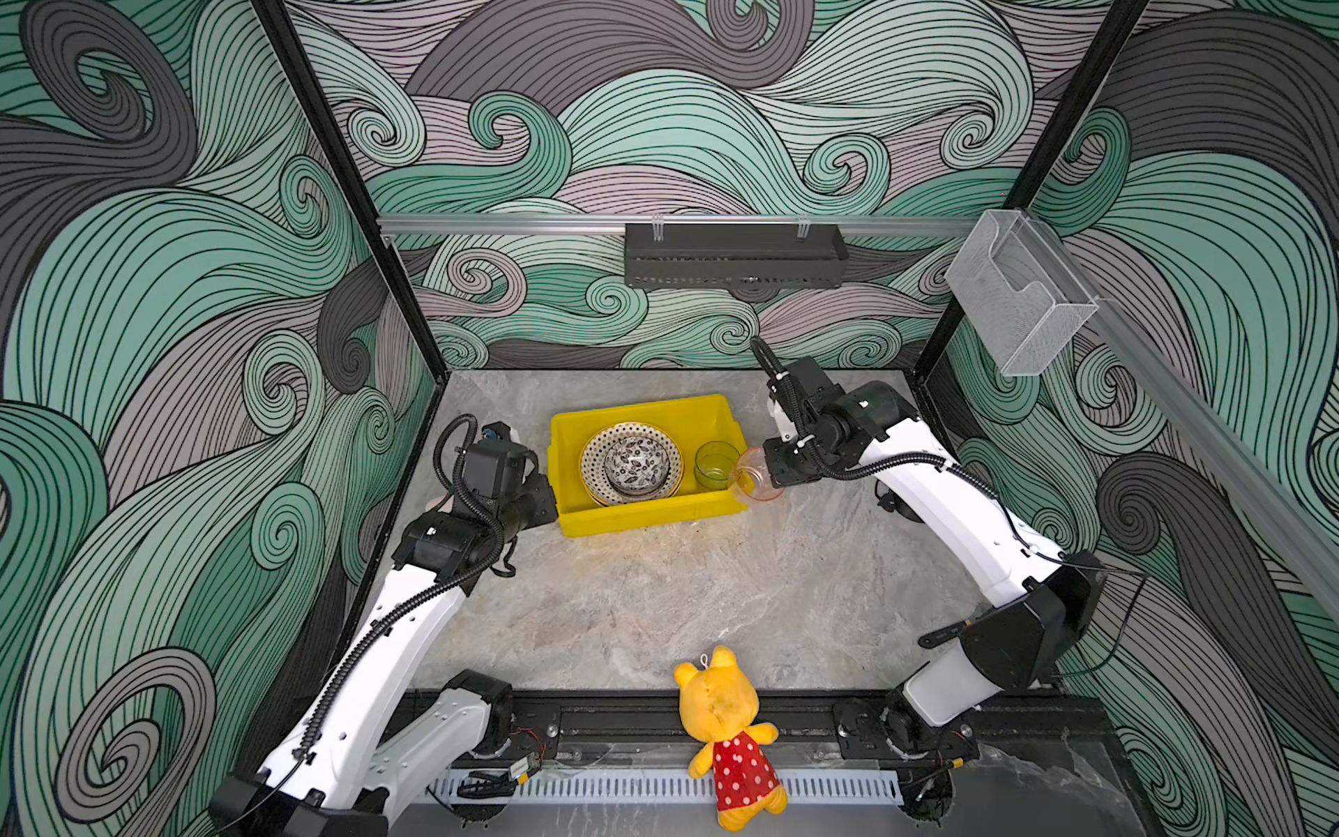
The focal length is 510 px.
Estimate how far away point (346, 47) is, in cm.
76.2
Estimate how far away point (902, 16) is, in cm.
74.4
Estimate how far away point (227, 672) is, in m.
0.664
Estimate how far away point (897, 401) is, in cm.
53.4
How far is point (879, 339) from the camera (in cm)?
121.2
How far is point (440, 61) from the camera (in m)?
0.782
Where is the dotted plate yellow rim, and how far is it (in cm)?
(625, 463), 95.9 cm
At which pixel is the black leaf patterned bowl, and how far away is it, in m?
(635, 465), 0.961 m
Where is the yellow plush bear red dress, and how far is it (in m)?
(720, 704), 0.703 m
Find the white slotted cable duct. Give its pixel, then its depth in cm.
(843, 786), 71.2 cm
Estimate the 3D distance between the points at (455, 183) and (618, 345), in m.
0.474
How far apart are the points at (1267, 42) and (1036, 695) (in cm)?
89.5
